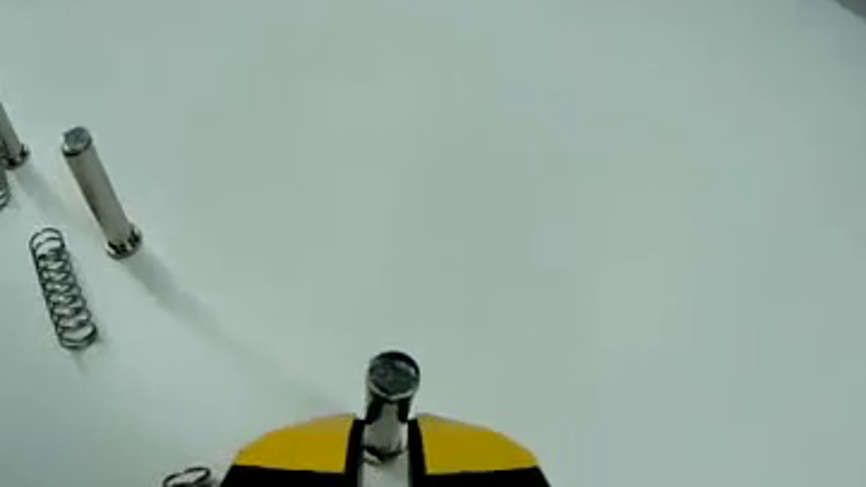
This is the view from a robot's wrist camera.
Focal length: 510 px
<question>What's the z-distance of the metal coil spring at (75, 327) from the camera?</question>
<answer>0.156 meters</answer>
